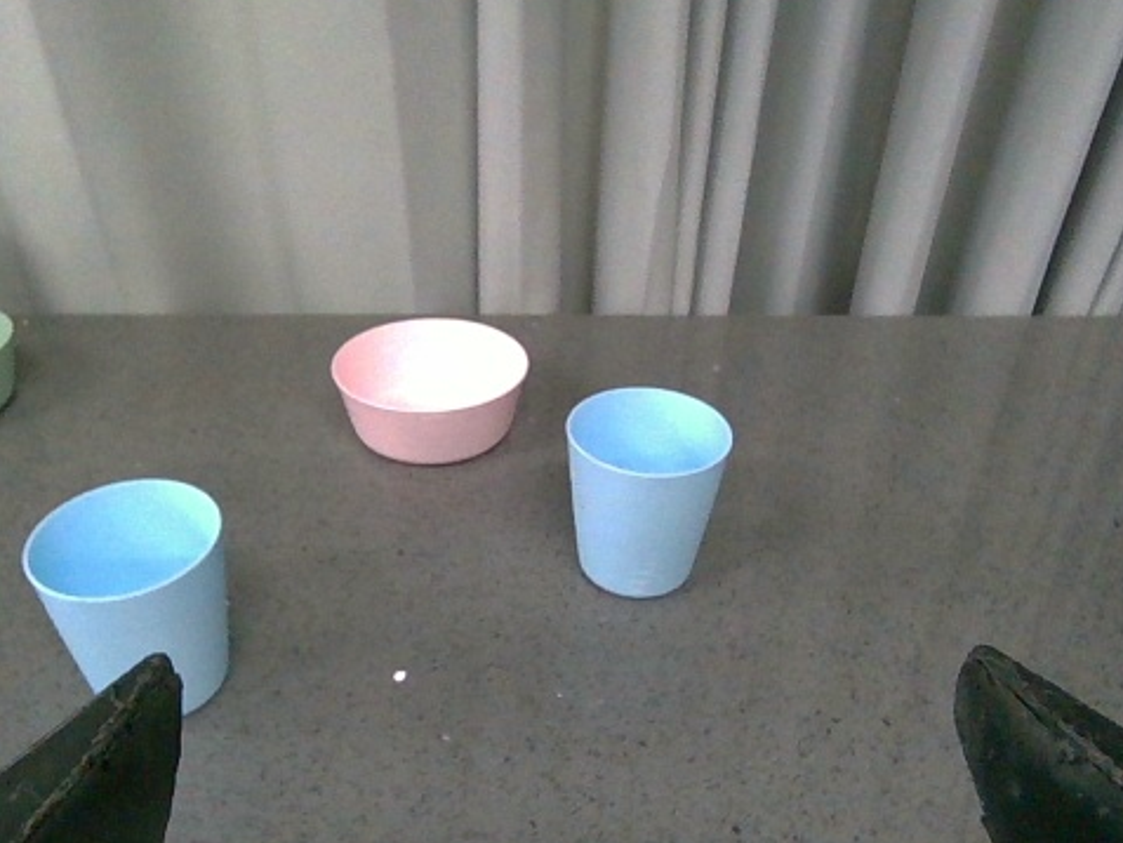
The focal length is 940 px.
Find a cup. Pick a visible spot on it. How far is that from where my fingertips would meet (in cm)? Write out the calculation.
Where the fingertips would meet: pixel (561, 676), depth ≈ 10.0 cm
Cup: pixel (646, 448), depth ≈ 47.9 cm
Forward = object depth - fingertip depth = 47.9 - 10.0 = 37.9 cm
Right of the fingertips ≈ 7.3 cm
Down from the fingertips ≈ -3.1 cm
Straight-line distance = √(forward² + right² + down²) = √(37.9² + 7.3² + (-3.1)²) = 38.7 cm
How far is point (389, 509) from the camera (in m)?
0.527
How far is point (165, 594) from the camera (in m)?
0.355
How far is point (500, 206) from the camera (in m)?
0.689
